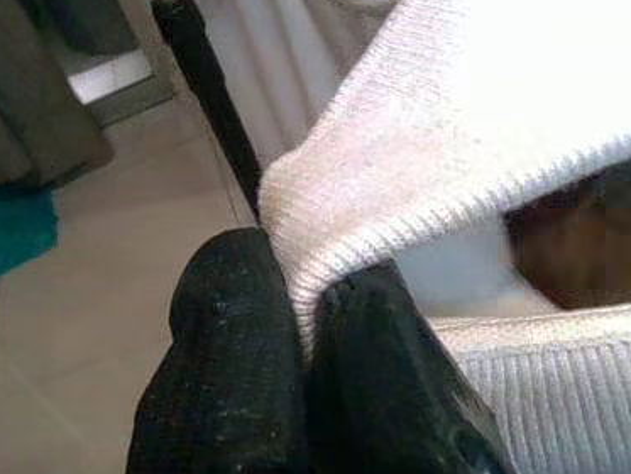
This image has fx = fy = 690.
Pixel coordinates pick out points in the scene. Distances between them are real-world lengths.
How much distance lies between the spot at pixel (246, 121) and the spot at pixel (227, 143), point to point? Round it. -> About 4 centimetres
What depth does the camera see the spot at pixel (508, 66) at? Round it. -> About 8 centimetres
From where this photo was taken, how far away is the spot at pixel (462, 171)? Round it. -> About 7 centimetres
The spot at pixel (227, 143) is how far from the camera? Round it. -> About 52 centimetres
